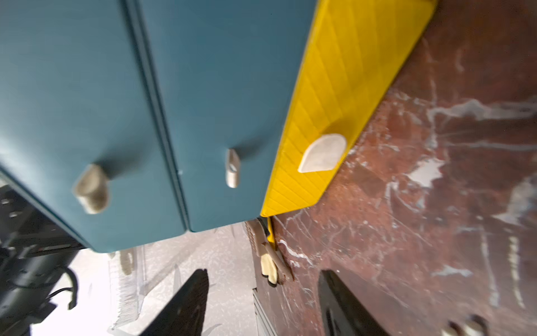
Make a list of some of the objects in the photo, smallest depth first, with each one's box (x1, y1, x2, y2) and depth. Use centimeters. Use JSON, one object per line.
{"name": "blue drawer cabinet", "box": [0, 0, 186, 252], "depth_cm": 8.1}
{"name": "blue drawer cabinet", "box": [141, 0, 316, 231], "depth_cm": 9.3}

